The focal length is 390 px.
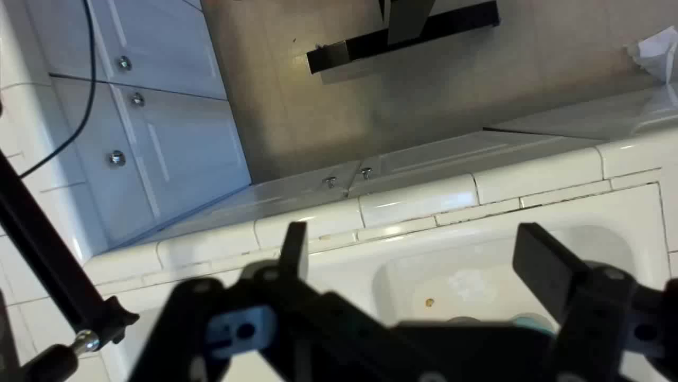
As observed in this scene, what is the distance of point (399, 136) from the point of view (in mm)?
1395

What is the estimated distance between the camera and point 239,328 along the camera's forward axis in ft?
0.367

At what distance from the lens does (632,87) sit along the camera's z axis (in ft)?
4.182

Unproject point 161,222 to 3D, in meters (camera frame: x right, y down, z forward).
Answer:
(-0.383, 0.065, 0.836)

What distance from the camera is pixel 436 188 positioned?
53.8cm

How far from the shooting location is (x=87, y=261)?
0.629 m

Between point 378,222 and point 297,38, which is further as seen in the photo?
point 297,38

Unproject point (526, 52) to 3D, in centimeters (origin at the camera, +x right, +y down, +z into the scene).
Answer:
(62.0, -46.4, 129.6)

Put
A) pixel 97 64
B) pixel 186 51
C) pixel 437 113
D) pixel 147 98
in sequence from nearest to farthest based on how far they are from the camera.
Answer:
pixel 97 64
pixel 147 98
pixel 186 51
pixel 437 113

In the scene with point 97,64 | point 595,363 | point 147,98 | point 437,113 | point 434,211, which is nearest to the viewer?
point 595,363

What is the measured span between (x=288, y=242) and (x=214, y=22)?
146.7 centimetres

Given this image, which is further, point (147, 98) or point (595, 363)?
point (147, 98)

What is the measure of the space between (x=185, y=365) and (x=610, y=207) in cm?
57.9

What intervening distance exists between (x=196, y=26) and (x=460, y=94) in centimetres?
91.8

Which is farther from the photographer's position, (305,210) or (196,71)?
(196,71)

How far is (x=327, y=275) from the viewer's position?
23.11 inches

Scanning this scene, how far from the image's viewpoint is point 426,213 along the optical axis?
1.781ft

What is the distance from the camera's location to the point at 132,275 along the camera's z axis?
2.043 ft

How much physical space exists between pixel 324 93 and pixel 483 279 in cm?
91.2

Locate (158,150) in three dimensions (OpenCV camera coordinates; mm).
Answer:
(-414, -94, 887)

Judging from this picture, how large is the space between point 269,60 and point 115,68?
0.674 meters

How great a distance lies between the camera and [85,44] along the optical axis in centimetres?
72.2

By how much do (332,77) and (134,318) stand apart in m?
1.164
